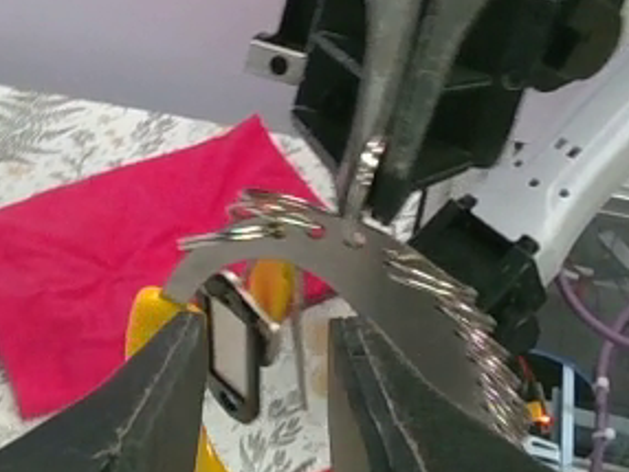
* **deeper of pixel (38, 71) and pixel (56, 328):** pixel (38, 71)
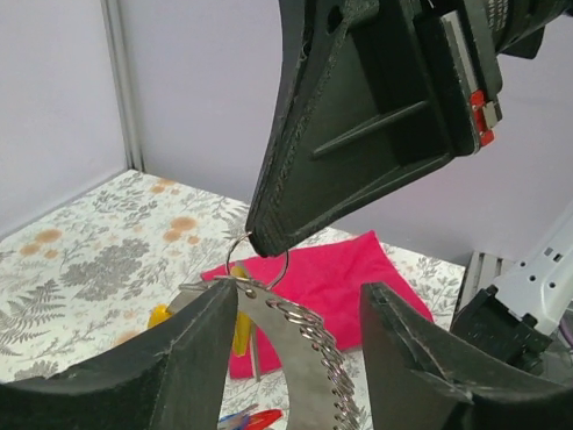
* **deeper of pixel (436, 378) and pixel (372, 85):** pixel (372, 85)
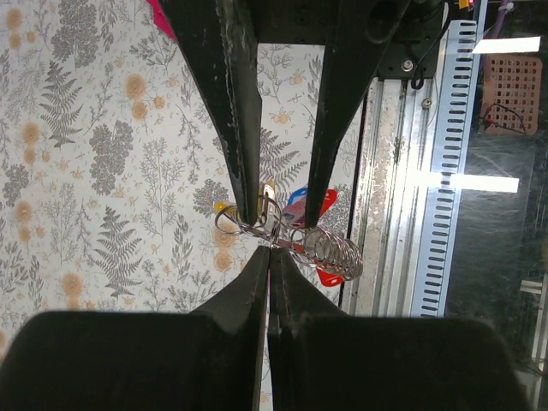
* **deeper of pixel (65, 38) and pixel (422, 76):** pixel (65, 38)
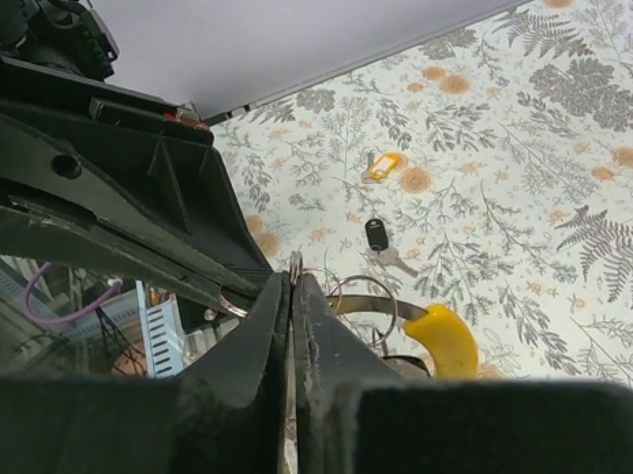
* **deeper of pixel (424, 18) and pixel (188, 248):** pixel (424, 18)
